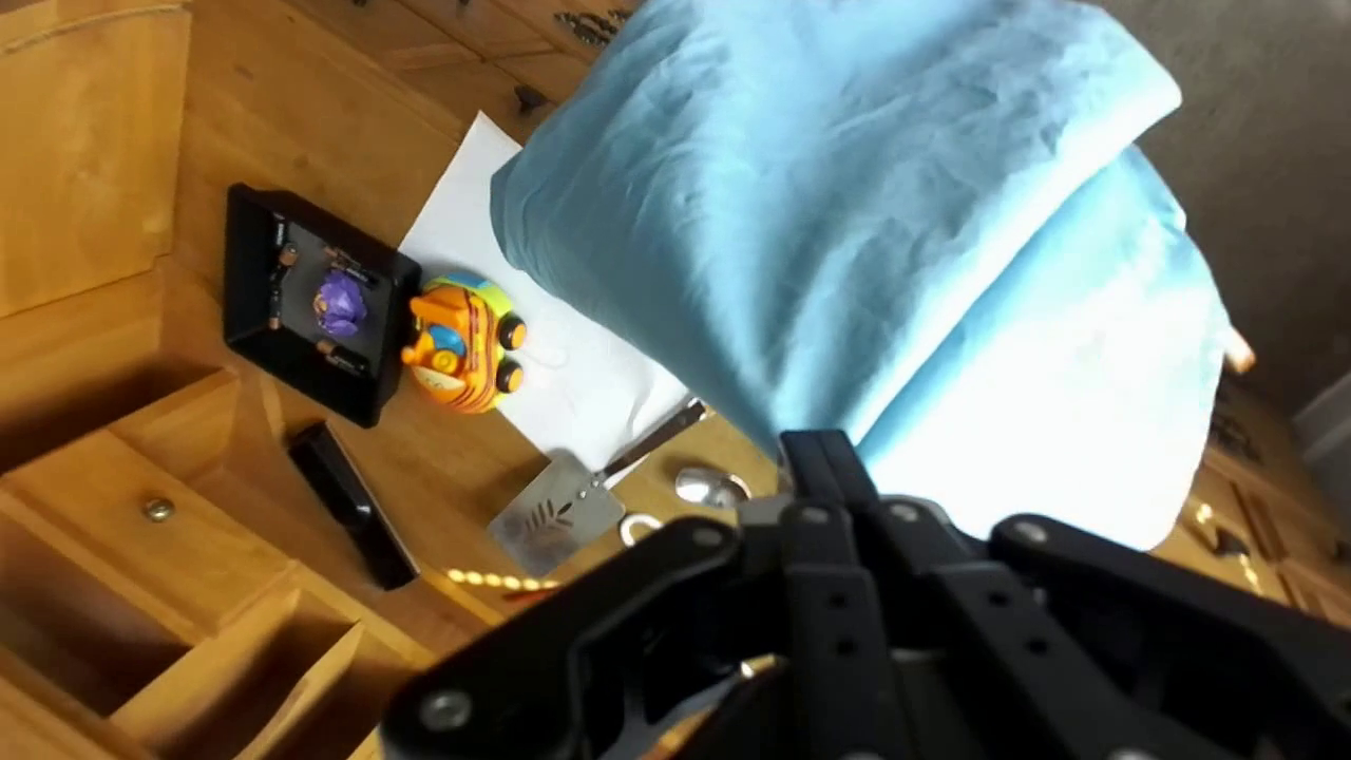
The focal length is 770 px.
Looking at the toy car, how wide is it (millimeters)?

84

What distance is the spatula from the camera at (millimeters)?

710

